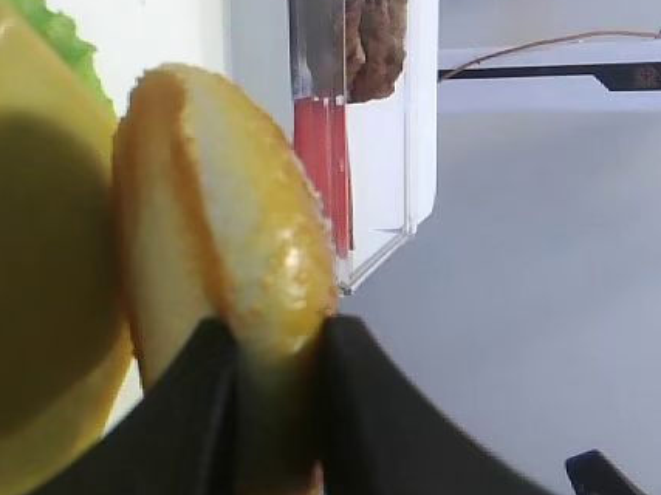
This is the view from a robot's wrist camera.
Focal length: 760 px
Is the point at (395,115) more than 0.3 meters from where the picture was taken? (Y/N)
Answer: Y
Is the point at (56,265) more than 0.11 meters from where the picture was taken? (Y/N)
Answer: Y
Is the point at (516,333) more than 1 meter from where the picture was taken? (Y/N)
Answer: Y
Is the point at (82,13) more than 0.1 meters from where the picture was taken? (Y/N)
Answer: Y
Is the point at (445,187) more than 0.98 meters from where the picture was taken? (Y/N)
Answer: Y
Is the point at (558,333) more than 0.98 meters from where the picture was taken? (Y/N)
Answer: Y
